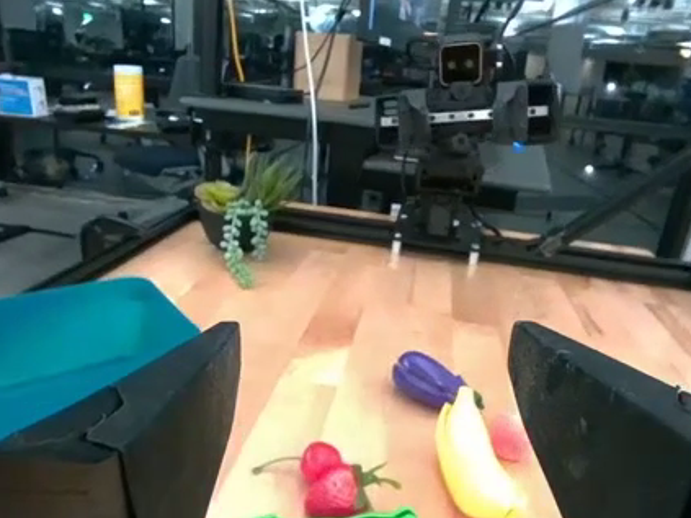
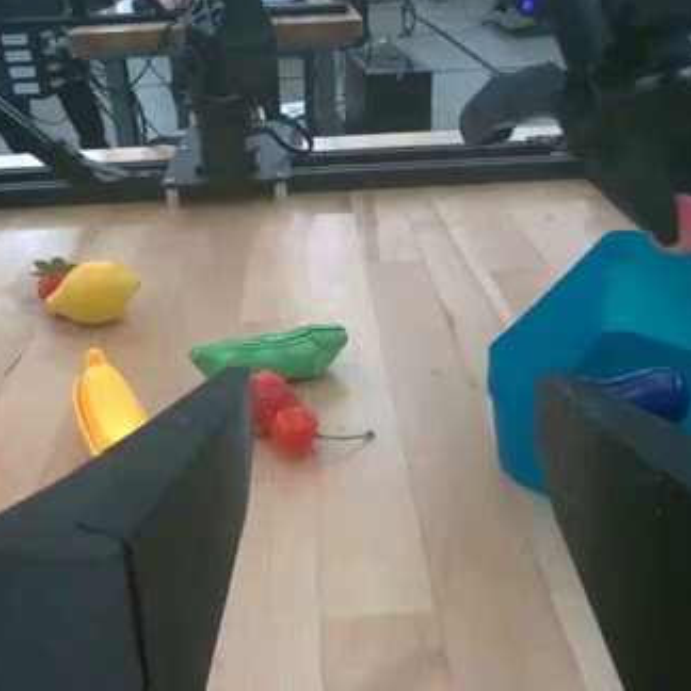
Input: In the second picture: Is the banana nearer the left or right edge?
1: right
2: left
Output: 2
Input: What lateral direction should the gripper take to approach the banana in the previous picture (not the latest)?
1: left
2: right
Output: 2
